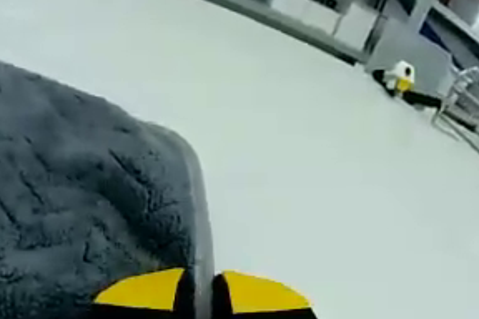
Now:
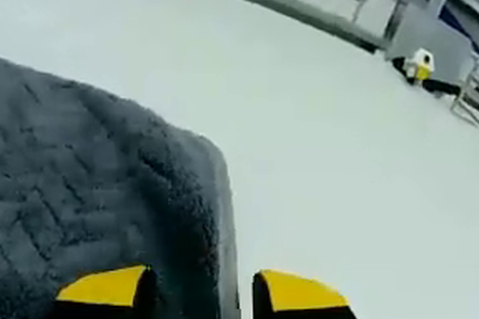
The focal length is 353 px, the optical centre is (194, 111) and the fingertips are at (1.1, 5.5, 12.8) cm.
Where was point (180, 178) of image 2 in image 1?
[149, 178]
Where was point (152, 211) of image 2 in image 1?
[118, 215]
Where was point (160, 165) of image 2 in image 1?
[127, 163]
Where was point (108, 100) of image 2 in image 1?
[74, 96]
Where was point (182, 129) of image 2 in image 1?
[154, 127]
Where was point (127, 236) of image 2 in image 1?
[90, 241]
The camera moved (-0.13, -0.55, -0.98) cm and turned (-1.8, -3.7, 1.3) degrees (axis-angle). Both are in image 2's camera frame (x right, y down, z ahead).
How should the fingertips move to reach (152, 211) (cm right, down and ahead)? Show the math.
Match in image 1: (118, 215)
Lens distortion: small
Corrected for the turn = (118, 215) rotated by (1.8, 3.7, -1.3) degrees = (144, 203)
Shift in x = 144 - 152 = -8 px, too small to triangulate
Depth by eye: about 14.5 cm
Right of the camera = (x - centre x) * depth / focal length = (152 - 194) * 14.5 / 353 = -1.7 cm
Down from the camera = (y - centre y) * depth / focal length = (211 - 111) * 14.5 / 353 = 4.1 cm
Offset = (right, down, depth) - fingertips = (-1.7, 4.1, 14.5) - (1.1, 5.5, 12.8) = (-2.8, -1.4, 1.7) cm
Would closing now pinch that exact spot? no
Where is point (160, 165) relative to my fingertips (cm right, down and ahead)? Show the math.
Match in image 1: (127, 163)
Lens distortion: too large to triangulate
Depth by eye: about 16.0 cm
Right of the camera = (x - centre x) * depth / focal length = (160 - 194) * 16.0 / 353 = -1.5 cm
Down from the camera = (y - centre y) * depth / focal length = (165 - 111) * 16.0 / 353 = 2.4 cm
Offset = (right, down, depth) - fingertips = (-1.5, 2.4, 16.0) - (1.1, 5.5, 12.8) = (-2.6, -3.1, 3.2) cm
Would closing now pinch that exact spot? no
